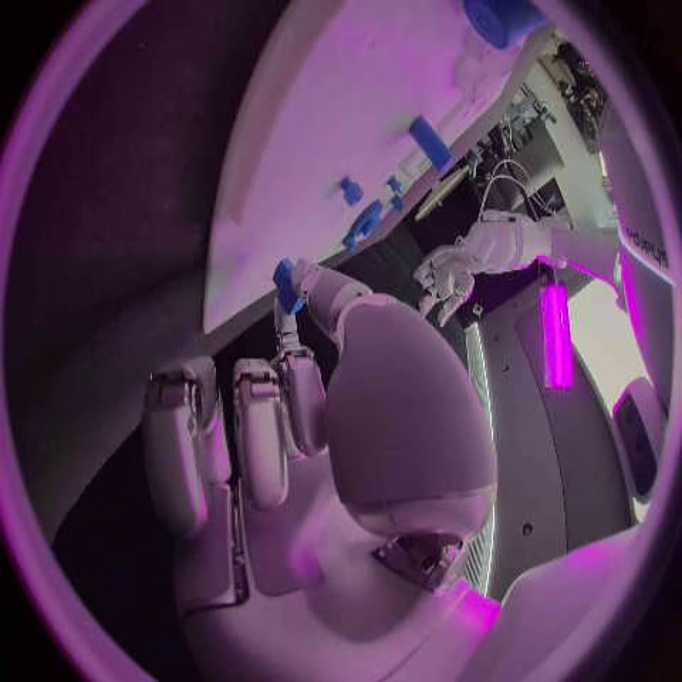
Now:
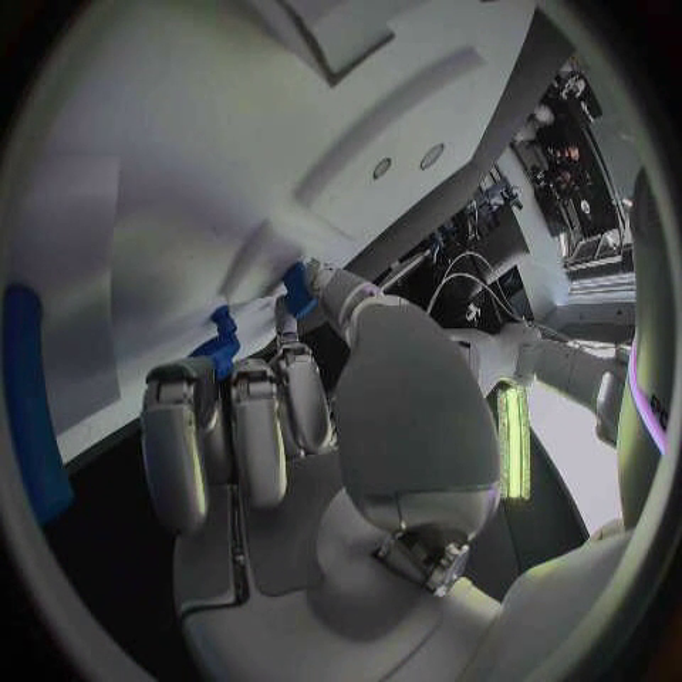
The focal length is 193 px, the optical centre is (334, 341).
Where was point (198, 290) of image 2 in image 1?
[399, 158]
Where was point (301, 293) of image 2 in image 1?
moved
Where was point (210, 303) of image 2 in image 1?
[394, 169]
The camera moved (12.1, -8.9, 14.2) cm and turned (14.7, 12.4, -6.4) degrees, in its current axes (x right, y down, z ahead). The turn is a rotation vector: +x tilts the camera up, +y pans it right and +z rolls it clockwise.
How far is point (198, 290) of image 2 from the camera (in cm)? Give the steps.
In image 1: (399, 158)
Lens distortion: too large to triangulate
Depth by eye ≈ 8.7 cm
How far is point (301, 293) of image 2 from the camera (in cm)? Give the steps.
In image 1: it moved, so can't triangulate
Depth by eye ≈ 12.7 cm
